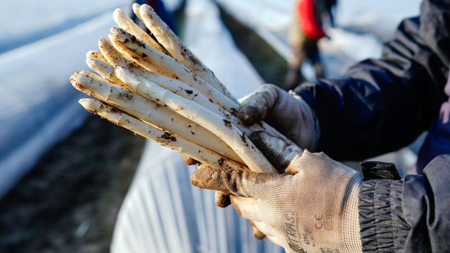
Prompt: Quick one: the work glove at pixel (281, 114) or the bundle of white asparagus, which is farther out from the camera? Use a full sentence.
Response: Between the bundle of white asparagus and the work glove at pixel (281, 114), the one lying at greater depth is the work glove.

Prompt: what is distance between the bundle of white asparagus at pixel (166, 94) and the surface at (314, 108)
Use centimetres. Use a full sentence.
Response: The bundle of white asparagus at pixel (166, 94) and the surface at (314, 108) are 19.5 centimetres apart.

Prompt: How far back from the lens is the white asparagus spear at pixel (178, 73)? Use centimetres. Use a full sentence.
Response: The depth of the white asparagus spear at pixel (178, 73) is 37.9 centimetres.

